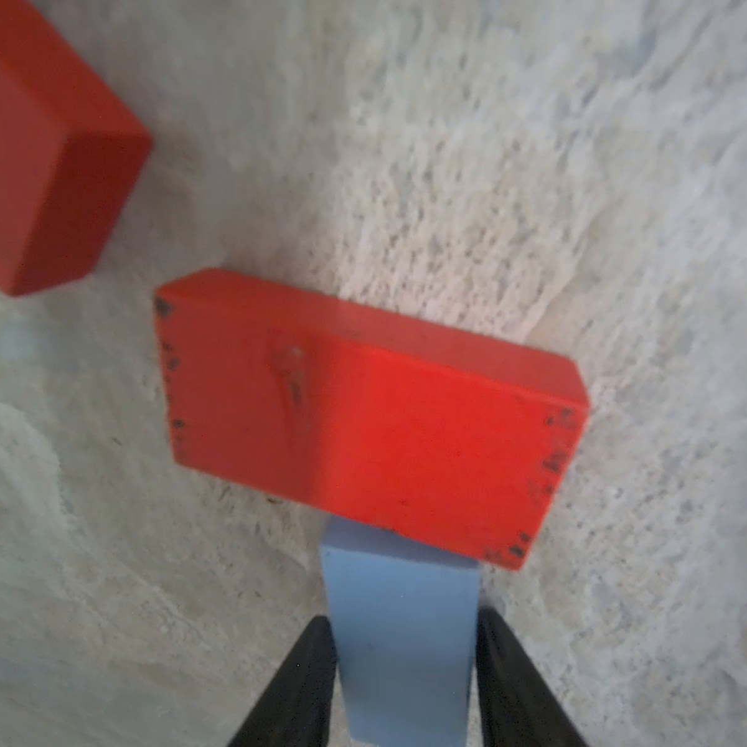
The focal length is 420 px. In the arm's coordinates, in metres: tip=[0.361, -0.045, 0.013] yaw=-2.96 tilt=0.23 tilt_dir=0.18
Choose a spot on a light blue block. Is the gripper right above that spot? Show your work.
Light blue block: at (401, 646)
Spot straight below the gripper: (409, 627)
Offset right in the picture ~ 0.002 m
Offset up in the picture ~ 0.010 m, ignoring height (the point only appears below the landing spot because of the viewpoint)
Picture right, in the arm's axes = (cos(yaw), sin(yaw)) = (cos(-2.96), sin(-2.96)) = (-0.984, -0.181)
Picture up, in the arm's axes = (-sin(yaw), cos(yaw)) = (0.181, -0.984)
Move = offset right * picture right + offset up * picture up = 0.002 * (-0.984, -0.181) + 0.010 * (0.181, -0.984) = (0.000, -0.010) m
Target = tip + move = (0.361, -0.045) + (0.000, -0.010) = (0.361, -0.055) m
Length of the move = sqrt(0.000**2 + (-0.010)**2) = 0.010 m
Lined up (within 0.02 m)? 0.010 < 0.02, so yes
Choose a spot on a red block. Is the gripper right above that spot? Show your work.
Red block: at (365, 421)
Spot straight below the gripper: (409, 627)
Offset right in the picture ~ -0.002 m
Offset up in the picture ~ 0.058 m
Picture right, in the arm's axes = (cos(yaw), sin(yaw)) = (cos(-2.96), sin(-2.96)) = (-0.984, -0.181)
Picture up, in the arm's axes = (-sin(yaw), cos(yaw)) = (0.181, -0.984)
Move = offset right * picture right + offset up * picture up = -0.002 * (-0.984, -0.181) + 0.058 * (0.181, -0.984) = (0.012, -0.057) m
Target = tip + move = (0.361, -0.045) + (0.012, -0.057) = (0.373, -0.102) m
Length of the move = sqrt(0.012**2 + (-0.057)**2) = 0.058 m
Lined up (within 0.02 m)? 0.058 >= 0.02, so no
